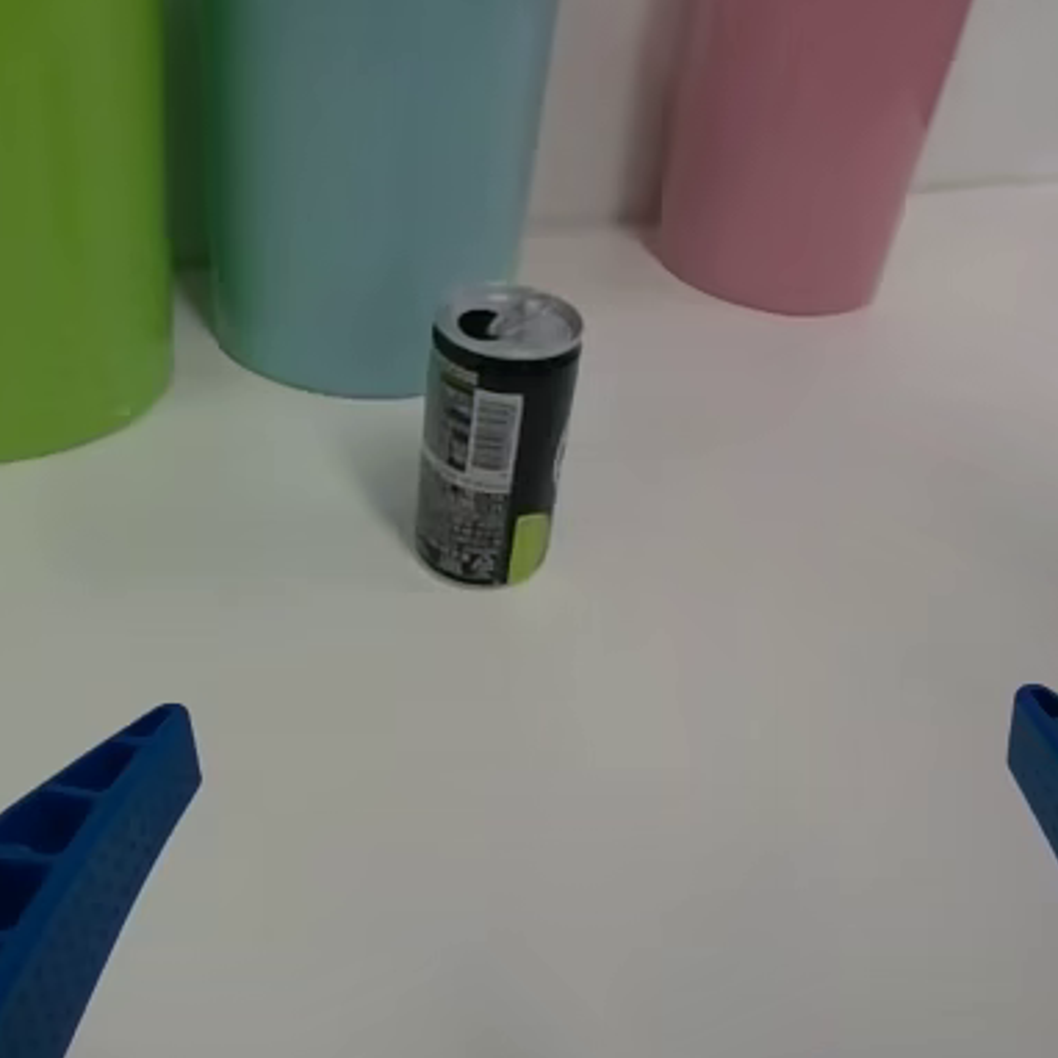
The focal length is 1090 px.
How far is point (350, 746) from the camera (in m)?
0.335
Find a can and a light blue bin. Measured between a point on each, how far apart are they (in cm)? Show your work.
Can: pixel (499, 380), depth ≈ 36.3 cm
Light blue bin: pixel (375, 67), depth ≈ 42.7 cm
Difference in the image plane ≈ 13.7 cm
Depth difference = 42.7 − 36.3 = 6.4 cm
Distance = √(difference in the image plane² + depth difference²) = √(13.7² + 6.4²) = 15.1 cm
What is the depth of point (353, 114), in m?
0.437
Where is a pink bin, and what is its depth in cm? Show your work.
Position in the image: (812, 67)
Edge pixels: (683, 70), (927, 131)
Span in pixels = √((927 − 683)² + (131 − 70)²) = 252 px
Actual span ≈ 14.7 cm
Distance = focal length × actual span / span in pixels = 1090 × 14.7 / 252 = 63.6 cm
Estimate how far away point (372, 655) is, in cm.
37.0
